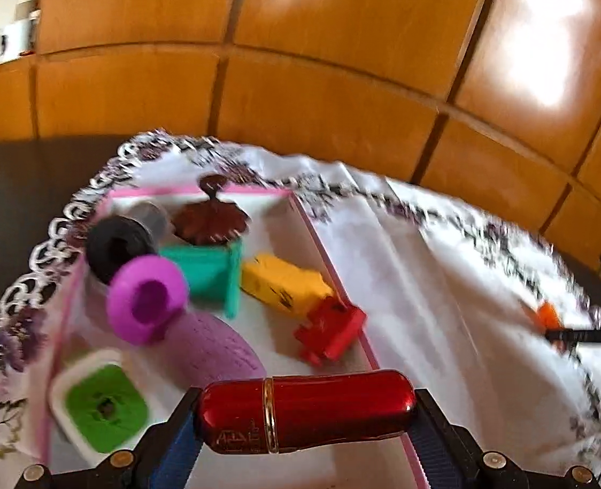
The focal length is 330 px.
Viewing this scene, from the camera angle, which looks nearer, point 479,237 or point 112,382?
point 112,382

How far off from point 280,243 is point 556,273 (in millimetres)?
530

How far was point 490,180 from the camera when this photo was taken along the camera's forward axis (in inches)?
23.45

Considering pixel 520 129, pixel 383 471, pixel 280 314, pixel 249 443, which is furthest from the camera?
pixel 520 129

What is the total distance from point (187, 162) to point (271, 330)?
287 millimetres

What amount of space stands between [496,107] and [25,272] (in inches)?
28.71

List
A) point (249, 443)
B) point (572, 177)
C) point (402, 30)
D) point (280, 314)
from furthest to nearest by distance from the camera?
point (572, 177)
point (402, 30)
point (280, 314)
point (249, 443)

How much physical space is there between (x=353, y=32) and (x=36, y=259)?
1.705 feet

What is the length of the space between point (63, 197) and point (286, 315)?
0.307 m

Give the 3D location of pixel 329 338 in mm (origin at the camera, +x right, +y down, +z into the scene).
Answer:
(18, 57, 196)

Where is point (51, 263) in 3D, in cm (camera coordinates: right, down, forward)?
(-22.2, 0.5, 23.3)

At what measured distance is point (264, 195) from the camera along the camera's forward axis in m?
0.332

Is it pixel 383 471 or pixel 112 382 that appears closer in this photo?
pixel 112 382

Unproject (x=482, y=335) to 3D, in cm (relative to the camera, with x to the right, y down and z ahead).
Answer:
(18.4, 8.5, 28.7)

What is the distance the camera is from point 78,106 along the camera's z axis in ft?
1.558

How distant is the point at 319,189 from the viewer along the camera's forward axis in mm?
430

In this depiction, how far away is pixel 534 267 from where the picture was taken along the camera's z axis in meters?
0.464

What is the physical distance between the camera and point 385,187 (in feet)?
1.652

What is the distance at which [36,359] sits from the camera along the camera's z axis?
15.9 cm

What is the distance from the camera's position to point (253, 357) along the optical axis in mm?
174

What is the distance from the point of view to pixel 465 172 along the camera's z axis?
1.933 ft

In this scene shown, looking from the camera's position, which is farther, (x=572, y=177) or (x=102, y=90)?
(x=572, y=177)

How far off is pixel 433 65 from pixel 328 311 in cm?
48.8
